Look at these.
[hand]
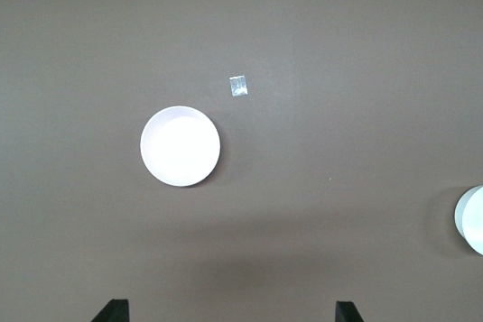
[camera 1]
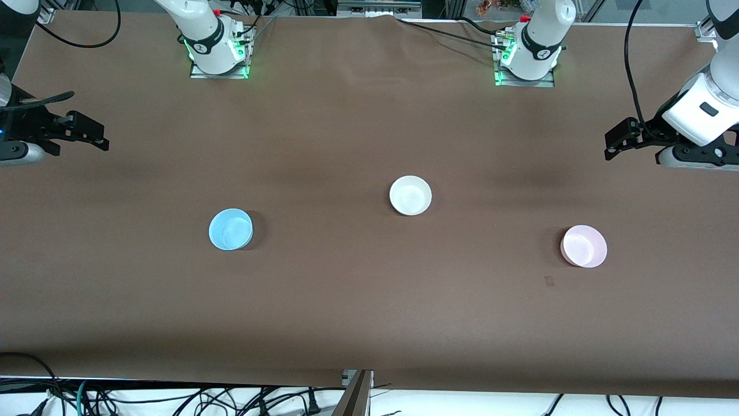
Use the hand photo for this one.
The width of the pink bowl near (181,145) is 12.5 cm.
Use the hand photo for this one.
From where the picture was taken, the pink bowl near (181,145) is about 56.1 cm away.
